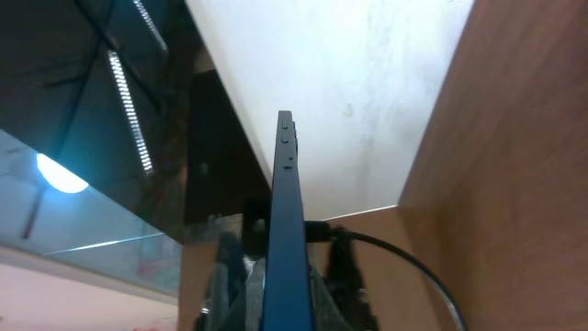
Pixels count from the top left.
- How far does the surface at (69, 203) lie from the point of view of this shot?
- about 96.2 centimetres
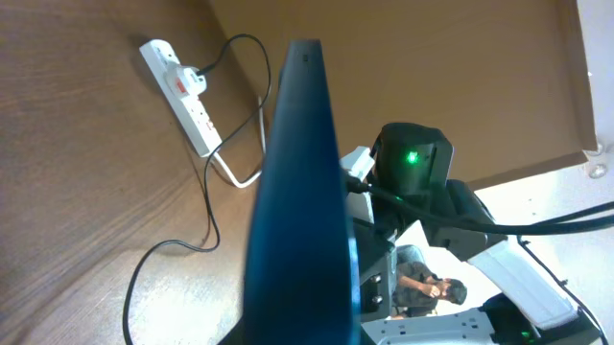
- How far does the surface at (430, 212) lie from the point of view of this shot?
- about 32.2 centimetres
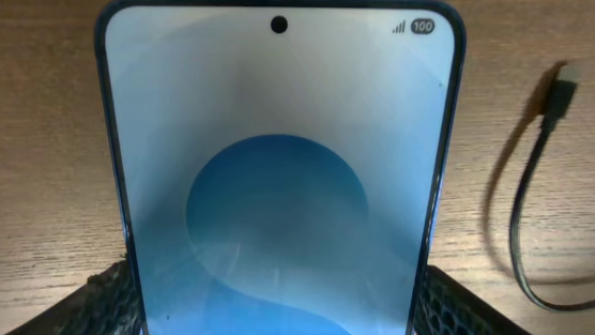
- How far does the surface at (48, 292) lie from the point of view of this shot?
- about 21.1 centimetres
